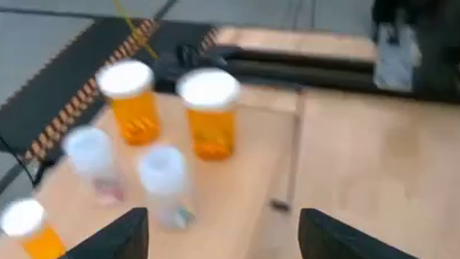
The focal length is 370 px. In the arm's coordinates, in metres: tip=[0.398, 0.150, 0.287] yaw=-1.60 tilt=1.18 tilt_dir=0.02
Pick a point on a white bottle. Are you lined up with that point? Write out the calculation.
White bottle: at (86, 143)
Where the gripper would land if it went straight down: below the picture
Error right in the picture ≈ -0.095 m
Error up in the picture ≈ 0.141 m
Picture right, in the arm's axes = (cos(yaw), sin(yaw)) = (cos(-1.60), sin(-1.60)) = (-0.029, -1.000)
Picture up, in the arm's axes = (-sin(yaw), cos(yaw)) = (1.000, -0.029)
Move = error right * picture right + error up * picture up = -0.095 * (-0.029, -1.000) + 0.141 * (1.000, -0.029) = (0.144, 0.091) m
Target = tip + move = (0.398, 0.150) + (0.144, 0.091) = (0.542, 0.241) m
Length of the move = sqrt(0.144^2 + 0.091^2) = 0.170 m
Lined up (within 0.02 m)? 0.170 >= 0.02, so no
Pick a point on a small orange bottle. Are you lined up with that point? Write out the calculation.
Small orange bottle: at (124, 78)
Where the gripper would land if it went straight down: below the picture
Error right in the picture ≈ -0.074 m
Error up in the picture ≈ 0.213 m
Picture right, in the arm's axes = (cos(yaw), sin(yaw)) = (cos(-1.60), sin(-1.60)) = (-0.029, -1.000)
Picture up, in the arm's axes = (-sin(yaw), cos(yaw)) = (1.000, -0.029)
Move = error right * picture right + error up * picture up = -0.074 * (-0.029, -1.000) + 0.213 * (1.000, -0.029) = (0.215, 0.068) m
Target = tip + move = (0.398, 0.150) + (0.215, 0.068) = (0.613, 0.218) m
Length of the move = sqrt(0.215^2 + 0.068^2) = 0.225 m
Lined up (within 0.02 m)? 0.225 >= 0.02, so no
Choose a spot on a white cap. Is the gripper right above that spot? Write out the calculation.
White cap: at (207, 88)
Where the gripper would land if it went straight down: below the picture
Error right in the picture ≈ -0.003 m
Error up in the picture ≈ 0.185 m
Picture right, in the arm's axes = (cos(yaw), sin(yaw)) = (cos(-1.60), sin(-1.60)) = (-0.029, -1.000)
Picture up, in the arm's axes = (-sin(yaw), cos(yaw)) = (1.000, -0.029)
Move = error right * picture right + error up * picture up = -0.003 * (-0.029, -1.000) + 0.185 * (1.000, -0.029) = (0.185, -0.002) m
Target = tip + move = (0.398, 0.150) + (0.185, -0.002) = (0.583, 0.148) m
Length of the move = sqrt(0.185^2 + (-0.002)^2) = 0.185 m
Lined up (within 0.02 m)? 0.185 >= 0.02, so no
